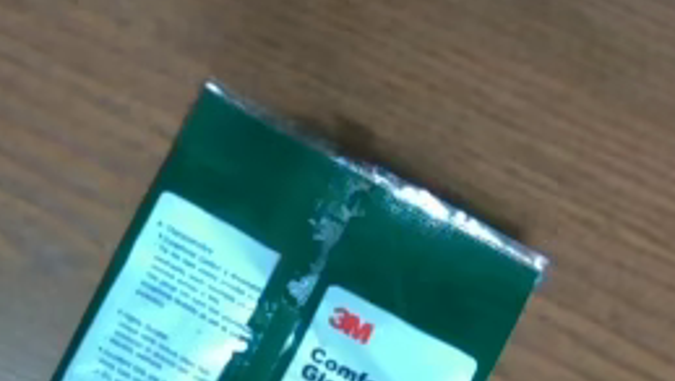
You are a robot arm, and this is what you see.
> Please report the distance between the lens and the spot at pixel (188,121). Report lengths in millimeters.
~317 mm.
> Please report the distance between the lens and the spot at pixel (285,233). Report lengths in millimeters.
~303 mm.
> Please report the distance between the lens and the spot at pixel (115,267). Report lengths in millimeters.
~304 mm.
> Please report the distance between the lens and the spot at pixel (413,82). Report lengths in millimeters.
~336 mm.
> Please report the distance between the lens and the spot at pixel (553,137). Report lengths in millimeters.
~346 mm.
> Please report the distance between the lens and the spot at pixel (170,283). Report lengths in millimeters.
~300 mm.
